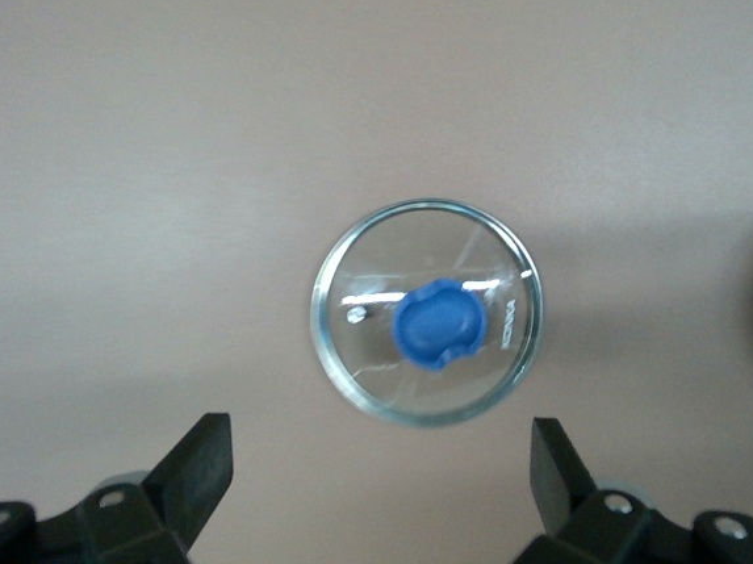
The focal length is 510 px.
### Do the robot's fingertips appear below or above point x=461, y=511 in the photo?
above

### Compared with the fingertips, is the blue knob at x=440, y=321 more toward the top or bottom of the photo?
top

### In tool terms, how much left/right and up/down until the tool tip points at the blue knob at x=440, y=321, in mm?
28 millimeters to the right, 3 millimeters up

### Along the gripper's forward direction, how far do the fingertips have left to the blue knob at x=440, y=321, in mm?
approximately 173 millimeters

